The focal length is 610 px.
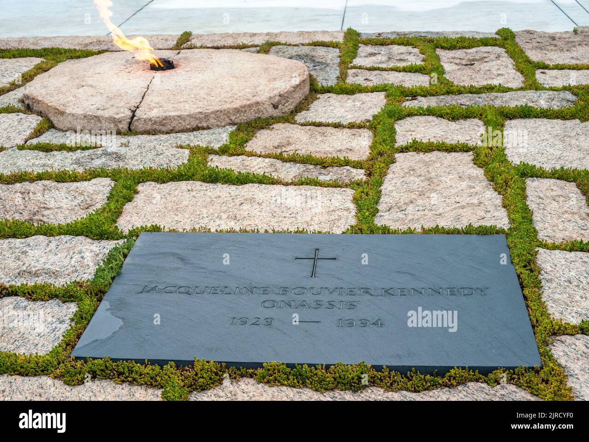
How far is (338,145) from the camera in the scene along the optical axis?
4.50 metres

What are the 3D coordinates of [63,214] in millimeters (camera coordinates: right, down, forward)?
(-1437, -42, 3773)

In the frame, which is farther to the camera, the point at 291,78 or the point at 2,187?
the point at 291,78

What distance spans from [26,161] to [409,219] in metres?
2.79

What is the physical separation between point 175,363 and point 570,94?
414 centimetres

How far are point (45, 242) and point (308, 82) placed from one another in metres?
2.78

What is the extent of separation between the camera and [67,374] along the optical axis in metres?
2.59

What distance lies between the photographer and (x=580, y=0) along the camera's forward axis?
8443mm

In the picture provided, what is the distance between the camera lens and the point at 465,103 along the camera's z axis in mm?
5067

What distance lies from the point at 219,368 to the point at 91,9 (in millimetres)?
7951

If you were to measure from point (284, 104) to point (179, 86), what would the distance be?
0.89 m

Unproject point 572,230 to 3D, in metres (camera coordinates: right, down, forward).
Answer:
(1.55, 0.05, 3.39)

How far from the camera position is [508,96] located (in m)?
5.10

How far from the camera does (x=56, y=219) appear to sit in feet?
12.2

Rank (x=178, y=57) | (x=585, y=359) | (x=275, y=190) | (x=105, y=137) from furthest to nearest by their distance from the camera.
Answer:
(x=178, y=57) → (x=105, y=137) → (x=275, y=190) → (x=585, y=359)

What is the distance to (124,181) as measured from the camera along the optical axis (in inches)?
159

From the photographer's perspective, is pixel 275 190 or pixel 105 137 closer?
pixel 275 190

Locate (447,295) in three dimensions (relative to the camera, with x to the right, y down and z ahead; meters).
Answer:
(0.70, 0.34, 2.77)

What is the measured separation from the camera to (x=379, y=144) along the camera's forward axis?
441cm

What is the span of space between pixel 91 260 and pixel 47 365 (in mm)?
791

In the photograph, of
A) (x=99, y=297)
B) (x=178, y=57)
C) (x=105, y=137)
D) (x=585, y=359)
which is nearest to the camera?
(x=585, y=359)

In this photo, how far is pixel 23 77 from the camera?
5.94 metres
